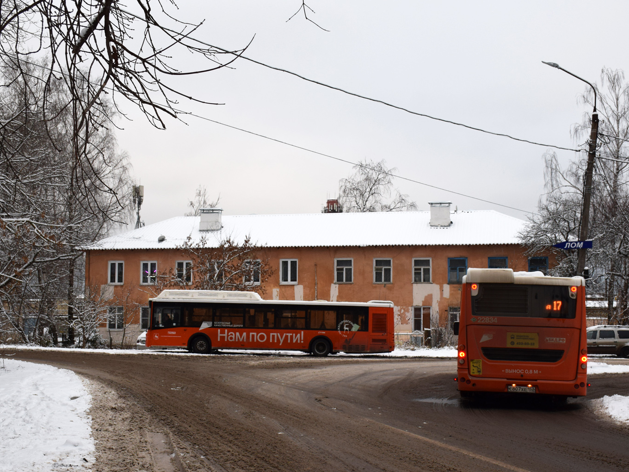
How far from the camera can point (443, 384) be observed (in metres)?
15.9

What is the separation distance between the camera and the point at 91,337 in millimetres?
35051

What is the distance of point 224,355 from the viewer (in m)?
25.8

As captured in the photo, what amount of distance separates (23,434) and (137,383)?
21.5ft

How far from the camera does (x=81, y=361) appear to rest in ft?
67.5

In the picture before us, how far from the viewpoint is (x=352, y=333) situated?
28.4 m

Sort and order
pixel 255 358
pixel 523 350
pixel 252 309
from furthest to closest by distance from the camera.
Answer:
pixel 252 309 > pixel 255 358 > pixel 523 350

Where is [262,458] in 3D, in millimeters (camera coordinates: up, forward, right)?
(-2609, 7343, -605)

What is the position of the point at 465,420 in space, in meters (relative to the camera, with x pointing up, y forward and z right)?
(-3.09, 10.42, 2.53)

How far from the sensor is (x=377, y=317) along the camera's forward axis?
2853 cm

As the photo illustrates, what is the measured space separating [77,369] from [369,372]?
840 cm

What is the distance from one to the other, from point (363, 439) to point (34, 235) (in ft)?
28.3

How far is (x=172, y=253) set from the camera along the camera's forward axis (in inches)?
1695

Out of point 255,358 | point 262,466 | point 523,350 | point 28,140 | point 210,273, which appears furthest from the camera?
point 210,273

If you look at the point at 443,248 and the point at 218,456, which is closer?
the point at 218,456

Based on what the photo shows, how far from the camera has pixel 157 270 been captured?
42.3m

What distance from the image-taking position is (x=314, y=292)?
41815mm

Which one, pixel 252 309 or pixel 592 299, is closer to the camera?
pixel 252 309

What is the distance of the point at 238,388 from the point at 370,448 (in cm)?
654

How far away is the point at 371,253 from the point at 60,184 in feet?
93.3

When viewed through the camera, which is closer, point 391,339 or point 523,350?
point 523,350

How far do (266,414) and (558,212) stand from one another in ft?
95.2

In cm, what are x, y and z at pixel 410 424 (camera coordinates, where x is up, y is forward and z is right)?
(-297, 983, 151)
